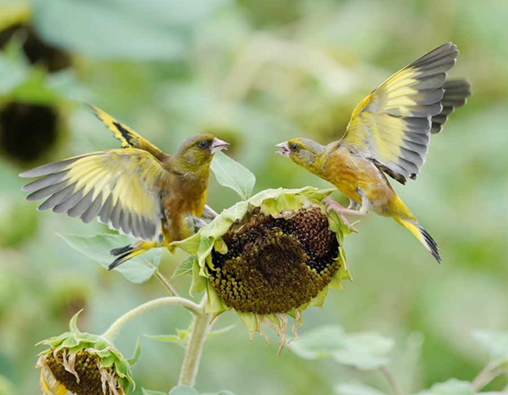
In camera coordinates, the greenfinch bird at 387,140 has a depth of 661 mm.
